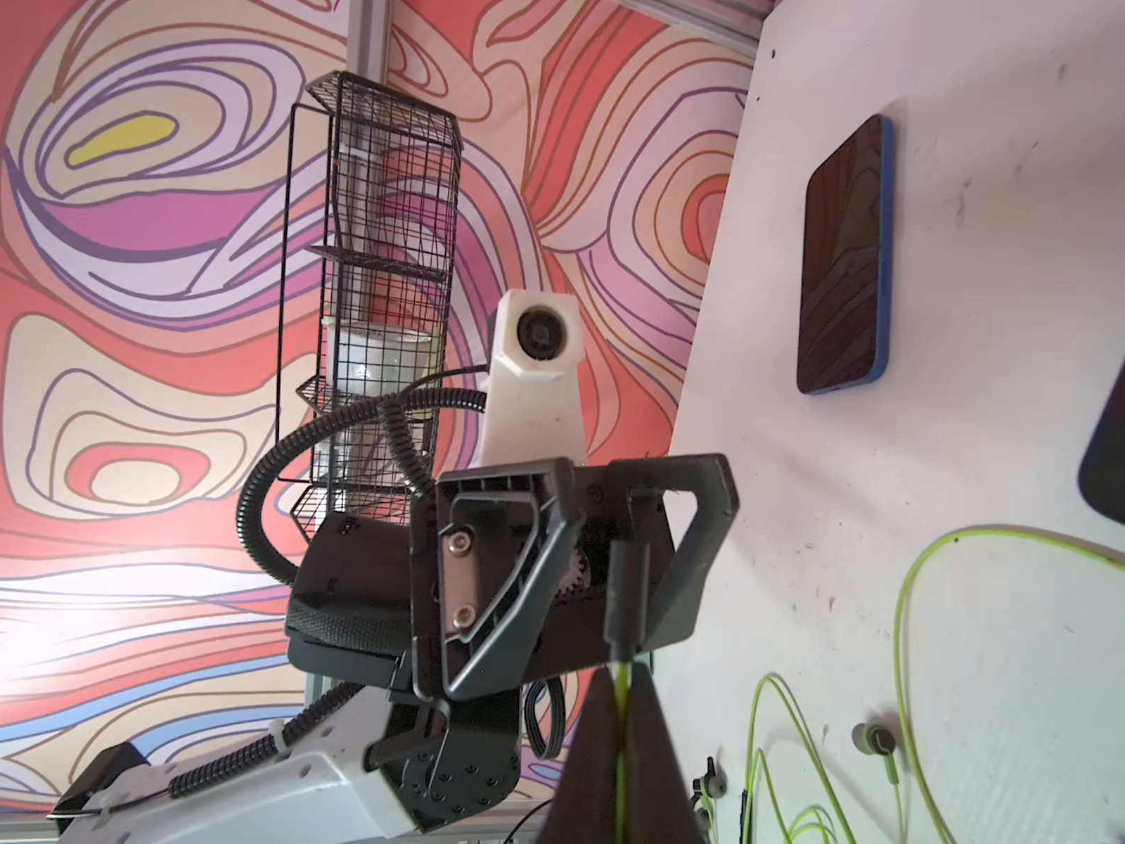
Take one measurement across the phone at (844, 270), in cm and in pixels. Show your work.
Real size ≈ 15.1 cm
Edges: (841, 387), (849, 137)
Size in pixels = √((849 − 841)² + (387 − 137)²) = 250 px
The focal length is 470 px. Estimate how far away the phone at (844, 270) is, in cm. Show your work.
Depth = focal length × real size / size in pixels = 470 × 15.1 / 250 = 28.4 cm
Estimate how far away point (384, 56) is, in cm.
46.0
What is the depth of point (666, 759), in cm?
6.9
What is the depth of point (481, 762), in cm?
24.0
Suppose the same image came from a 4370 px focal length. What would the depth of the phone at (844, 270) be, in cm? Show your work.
Depth = focal length × real size / size in pixels = 4370 × 15.1 / 250 = 263.9 cm
